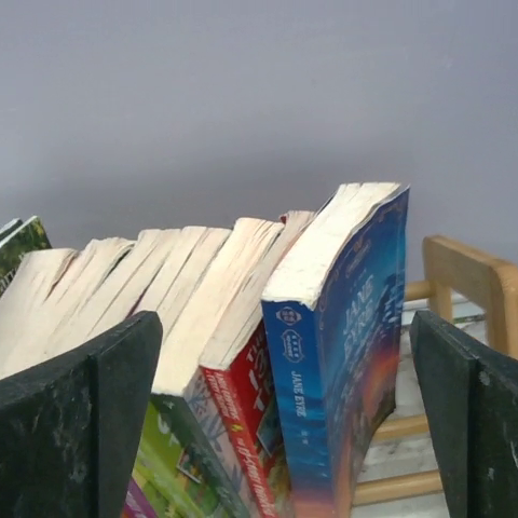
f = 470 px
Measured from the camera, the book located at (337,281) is 23.4 cm away.
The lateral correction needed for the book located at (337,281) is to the right.
